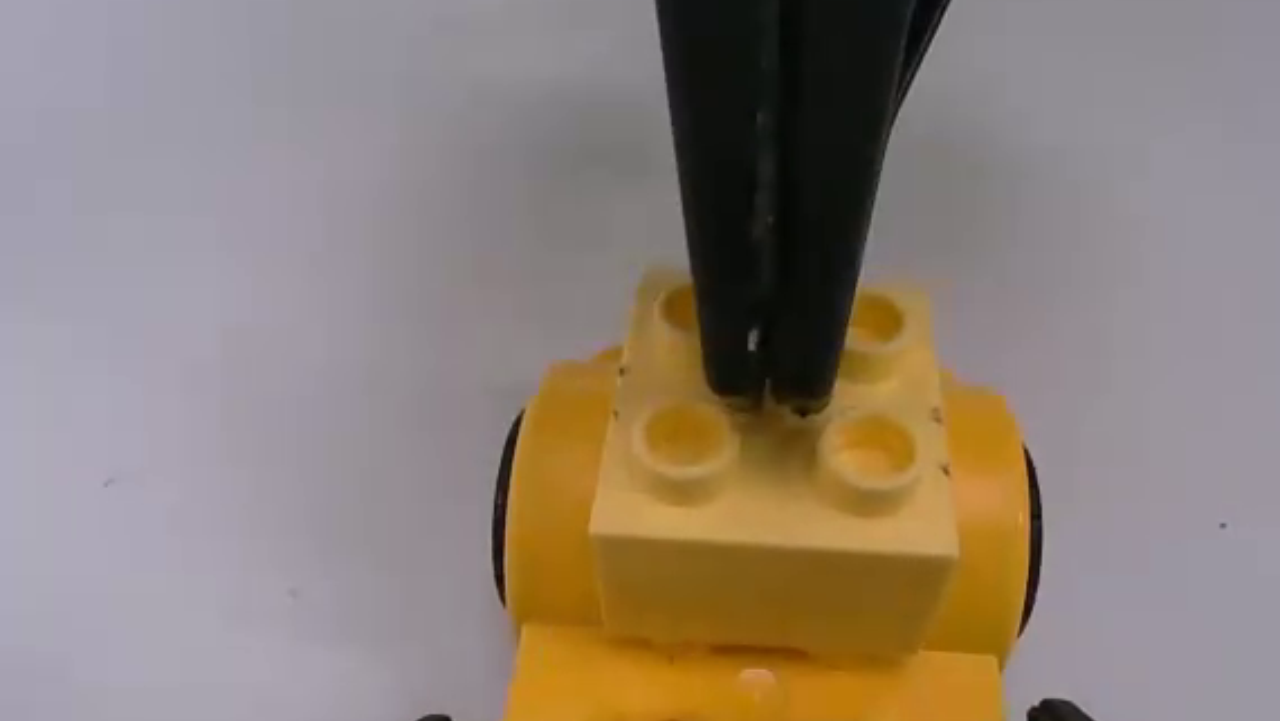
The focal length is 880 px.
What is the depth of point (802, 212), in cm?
6.7
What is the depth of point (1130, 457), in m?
0.134
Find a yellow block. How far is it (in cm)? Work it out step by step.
Position in the image: (775, 531)
Edge pixels: (604, 452), (949, 478)
Size in pixels = √((949 − 604)² + (478 − 452)²) = 346 px
Physical size ≈ 3.3 cm
Depth = focal length × physical size ÷ size in pixels = 880 × 3.3 ÷ 346 = 8.4 cm
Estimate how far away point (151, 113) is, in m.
0.179
